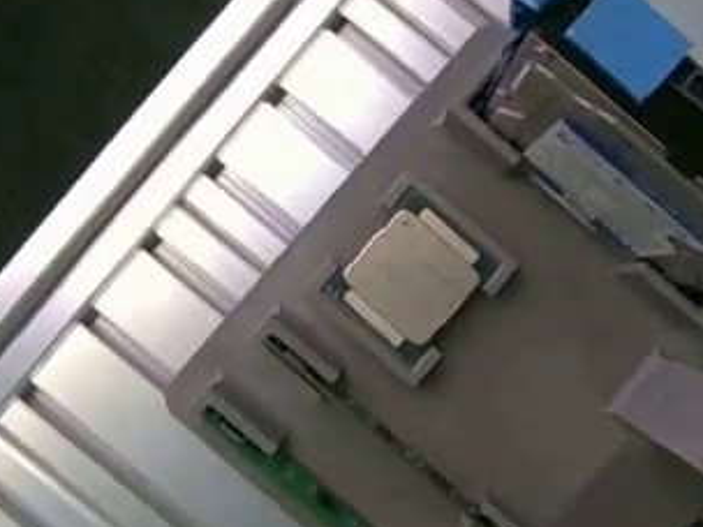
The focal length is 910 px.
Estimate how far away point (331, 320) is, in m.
0.370
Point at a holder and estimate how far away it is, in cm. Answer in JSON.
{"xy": [544, 387], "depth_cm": 37.2}
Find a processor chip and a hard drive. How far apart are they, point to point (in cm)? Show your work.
Processor chip: at (417, 278), depth: about 35.9 cm
Hard drive: at (604, 174), depth: about 28.3 cm
Offset in the image plane: about 6.9 cm
Depth offset = 35.9 - 28.3 = 7.6 cm
Total distance = sqrt(offset in the image plane^2 + depth offset^2) = sqrt(6.9^2 + 7.6^2) = 10.3 cm
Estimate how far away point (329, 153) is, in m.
0.382
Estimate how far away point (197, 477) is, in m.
0.373
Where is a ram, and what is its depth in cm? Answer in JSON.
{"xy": [315, 493], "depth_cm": 35.6}
